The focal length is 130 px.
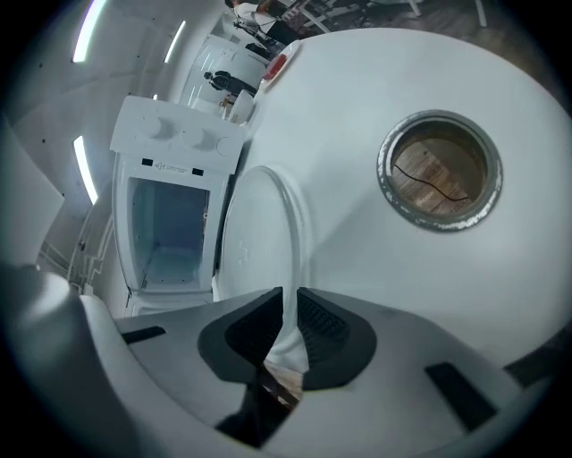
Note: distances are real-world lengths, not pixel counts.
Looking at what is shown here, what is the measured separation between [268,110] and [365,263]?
0.968 feet

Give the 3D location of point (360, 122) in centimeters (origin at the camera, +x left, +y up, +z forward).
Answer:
(-5.5, 7.9, 8.2)

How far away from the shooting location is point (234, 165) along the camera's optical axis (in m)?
0.24

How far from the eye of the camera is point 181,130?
6.29 inches

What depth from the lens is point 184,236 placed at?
463mm

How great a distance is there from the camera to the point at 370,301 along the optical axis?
69 mm

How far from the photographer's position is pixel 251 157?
0.24 m

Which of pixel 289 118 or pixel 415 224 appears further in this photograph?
pixel 289 118

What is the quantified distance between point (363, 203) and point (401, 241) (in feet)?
0.11

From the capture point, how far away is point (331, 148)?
0.10m

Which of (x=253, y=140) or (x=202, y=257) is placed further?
(x=202, y=257)

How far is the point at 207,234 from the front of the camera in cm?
29.1

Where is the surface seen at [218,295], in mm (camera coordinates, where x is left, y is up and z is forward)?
(205, -205, 342)

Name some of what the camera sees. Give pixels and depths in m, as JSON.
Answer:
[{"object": "plate", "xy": [259, 233], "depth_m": 0.169}]

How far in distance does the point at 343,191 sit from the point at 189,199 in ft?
1.75

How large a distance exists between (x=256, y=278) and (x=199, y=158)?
228 mm

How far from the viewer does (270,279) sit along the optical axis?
0.486 ft

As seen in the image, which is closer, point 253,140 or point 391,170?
point 391,170
